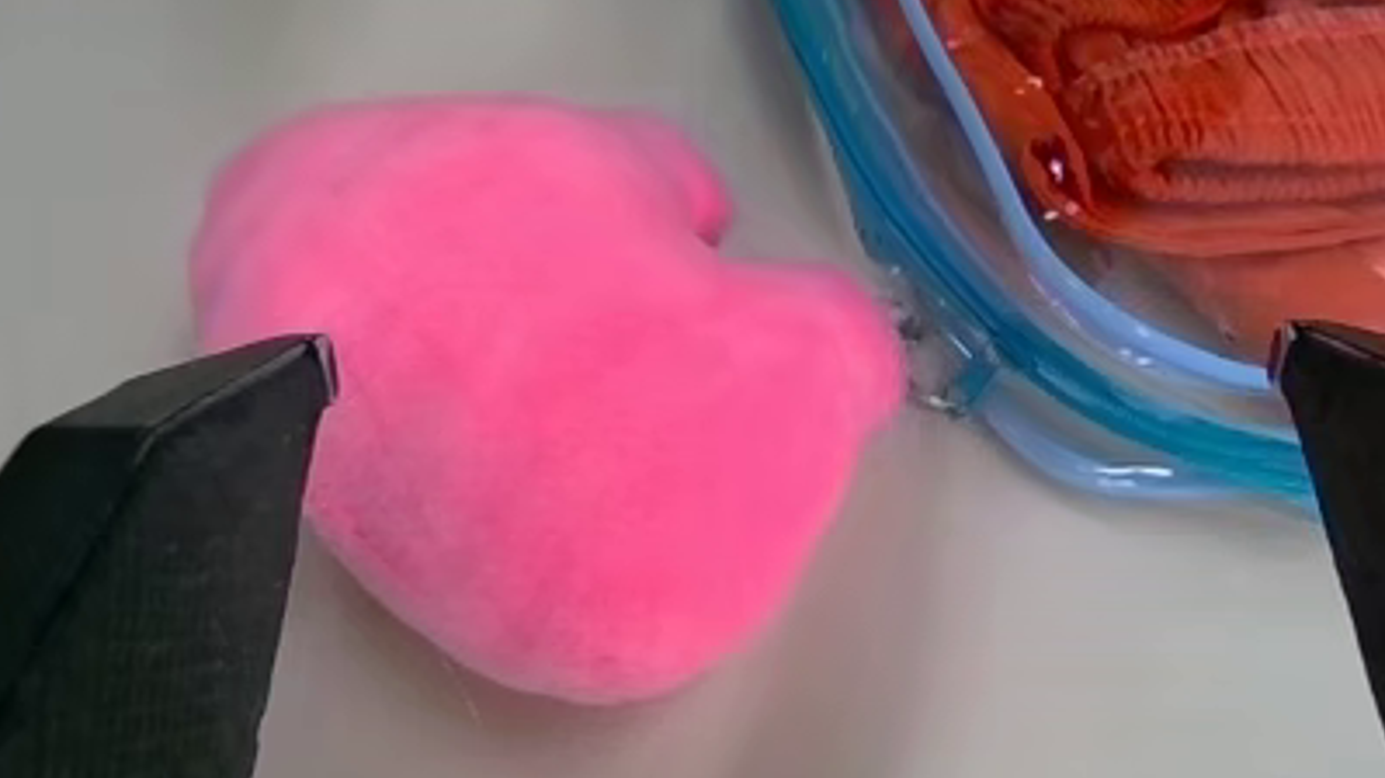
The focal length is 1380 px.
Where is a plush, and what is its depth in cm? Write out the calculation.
Position in the image: (591, 439)
Edge pixels: (265, 138), (789, 589)
Span in pixels = √((789 − 265)² + (589 − 138)²) = 691 px
True span ≈ 9.0 cm
Distance from the camera = focal length × true span / span in pixels = 1380 × 9.0 / 691 = 18.0 cm
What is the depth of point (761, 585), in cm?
17.1
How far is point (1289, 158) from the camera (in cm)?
22.0
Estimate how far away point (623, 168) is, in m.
0.190
